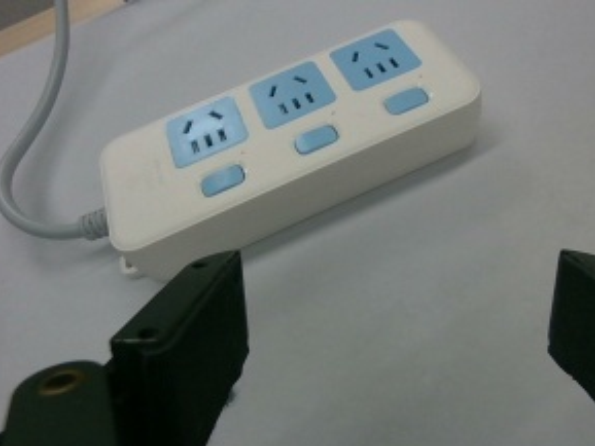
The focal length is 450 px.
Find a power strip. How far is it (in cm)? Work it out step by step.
Location: (231, 169)
Edges: (110, 223), (464, 67)
Apparent span = √((464 − 110)² + (223 − 67)²) = 387 px
Real span ≈ 16.3 cm
Distance from the camera = focal length × real span / apparent span = 450 × 16.3 / 387 = 19.0 cm
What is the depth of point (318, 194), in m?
0.190
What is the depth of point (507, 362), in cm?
15.9
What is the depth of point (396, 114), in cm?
18.7
